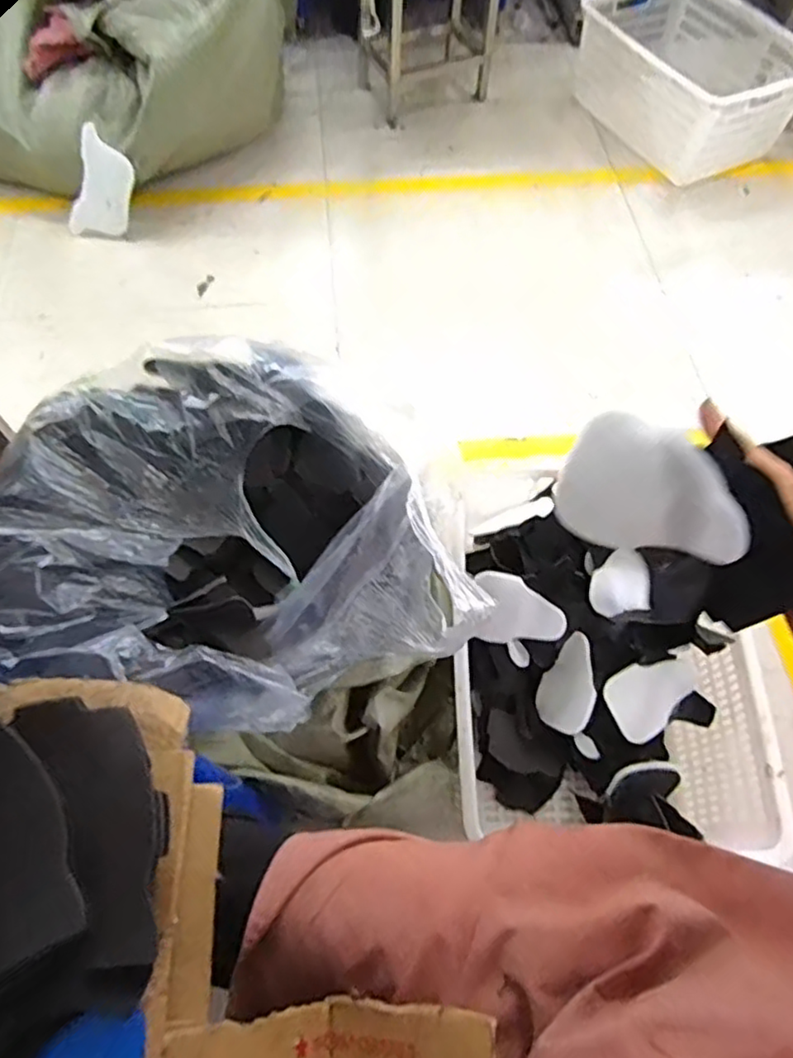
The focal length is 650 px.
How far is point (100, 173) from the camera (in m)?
1.51
